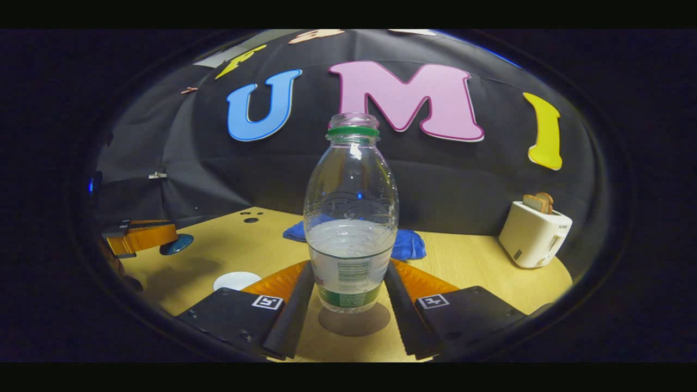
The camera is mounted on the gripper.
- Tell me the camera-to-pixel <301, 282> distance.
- Approx. 0.103 m
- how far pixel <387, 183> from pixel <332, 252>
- Approx. 0.061 m
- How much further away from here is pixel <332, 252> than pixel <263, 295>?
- Approx. 0.030 m
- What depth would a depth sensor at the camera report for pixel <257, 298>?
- Approx. 0.067 m
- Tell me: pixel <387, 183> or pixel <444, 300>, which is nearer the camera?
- Pixel <444, 300>
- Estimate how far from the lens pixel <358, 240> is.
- Approx. 0.100 m
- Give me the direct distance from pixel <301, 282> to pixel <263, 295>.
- Approx. 0.035 m
